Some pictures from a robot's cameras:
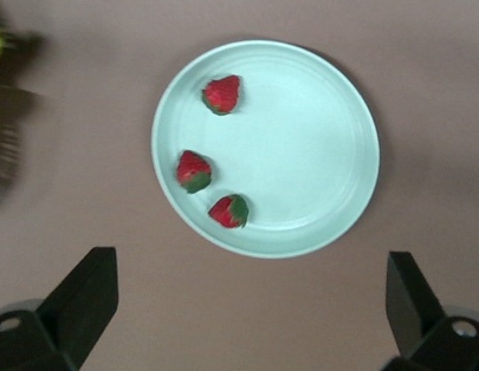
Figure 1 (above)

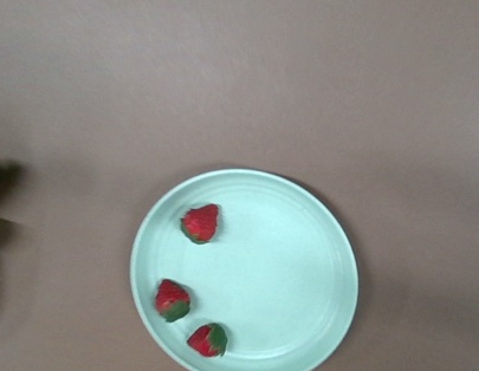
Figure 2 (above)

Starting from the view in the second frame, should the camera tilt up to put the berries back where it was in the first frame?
no
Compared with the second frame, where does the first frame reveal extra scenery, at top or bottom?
bottom
